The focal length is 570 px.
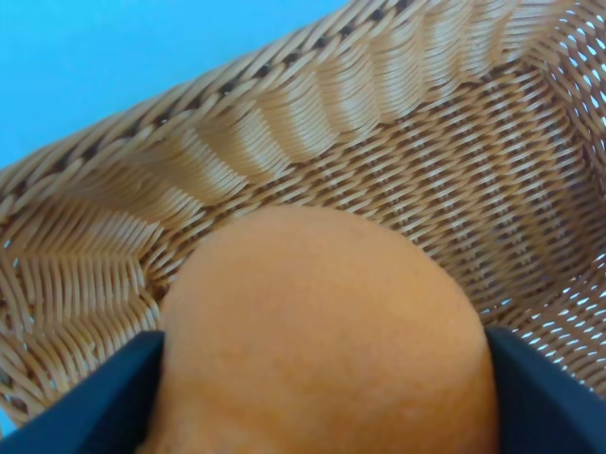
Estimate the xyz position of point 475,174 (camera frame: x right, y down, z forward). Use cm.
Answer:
(8.1, -2.7, 28.0)

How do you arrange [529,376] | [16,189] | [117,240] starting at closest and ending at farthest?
[529,376]
[16,189]
[117,240]

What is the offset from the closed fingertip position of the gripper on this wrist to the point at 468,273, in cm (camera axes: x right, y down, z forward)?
(7.5, -0.9, 16.0)

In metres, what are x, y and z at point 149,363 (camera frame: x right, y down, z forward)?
(-0.029, 0.025, 0.107)

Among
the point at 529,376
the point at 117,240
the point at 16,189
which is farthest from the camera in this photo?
the point at 117,240

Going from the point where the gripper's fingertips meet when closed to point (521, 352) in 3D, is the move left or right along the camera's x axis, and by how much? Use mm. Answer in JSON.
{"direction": "right", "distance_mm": 36}

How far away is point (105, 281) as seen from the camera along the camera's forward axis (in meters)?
0.238

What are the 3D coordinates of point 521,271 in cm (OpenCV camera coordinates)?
(10.5, 2.0, 28.4)

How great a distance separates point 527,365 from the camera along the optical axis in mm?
101

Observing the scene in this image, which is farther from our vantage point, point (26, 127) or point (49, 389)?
point (26, 127)

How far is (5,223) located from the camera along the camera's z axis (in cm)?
19.0

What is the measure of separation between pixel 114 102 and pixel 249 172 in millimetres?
80

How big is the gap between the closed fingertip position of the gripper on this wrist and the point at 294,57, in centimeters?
11.0

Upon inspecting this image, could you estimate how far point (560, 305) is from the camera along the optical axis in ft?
0.916

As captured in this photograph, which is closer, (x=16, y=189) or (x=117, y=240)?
(x=16, y=189)

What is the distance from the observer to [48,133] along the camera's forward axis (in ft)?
0.902

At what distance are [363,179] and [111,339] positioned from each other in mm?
133

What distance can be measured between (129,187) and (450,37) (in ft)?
0.453

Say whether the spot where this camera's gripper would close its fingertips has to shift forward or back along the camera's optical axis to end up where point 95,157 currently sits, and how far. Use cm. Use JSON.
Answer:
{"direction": "forward", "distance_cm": 5.9}

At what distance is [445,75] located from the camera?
258 mm

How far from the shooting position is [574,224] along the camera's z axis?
0.285 m

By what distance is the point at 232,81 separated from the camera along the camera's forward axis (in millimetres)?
187

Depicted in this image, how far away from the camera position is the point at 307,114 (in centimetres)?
22.6

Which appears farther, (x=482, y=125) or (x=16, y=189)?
(x=482, y=125)

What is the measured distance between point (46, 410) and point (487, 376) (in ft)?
0.240

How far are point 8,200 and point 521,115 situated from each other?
22.4cm

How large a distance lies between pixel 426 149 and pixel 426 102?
0.072 ft
